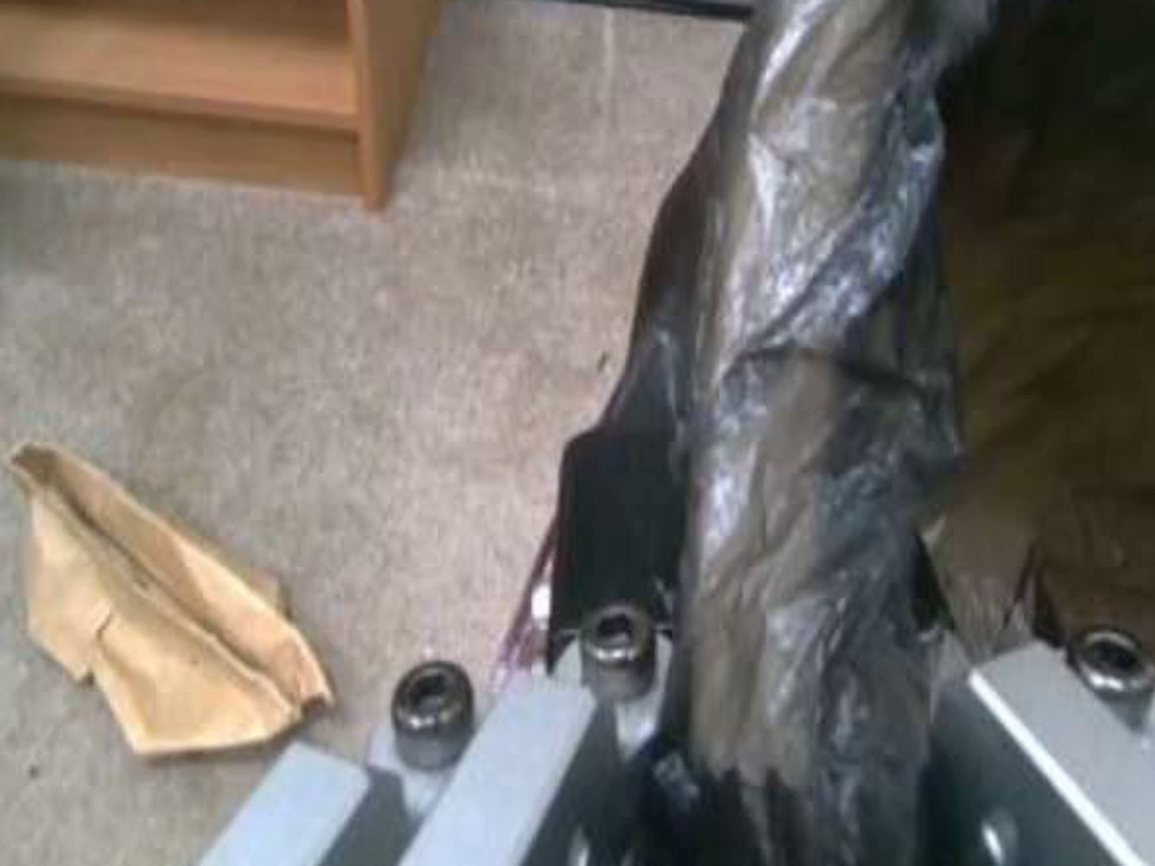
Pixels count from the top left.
(1) Next: overall length of the limp brown paper scrap. Answer in a sentence.
Solution: The span of the limp brown paper scrap along its longest direction is 218 mm.
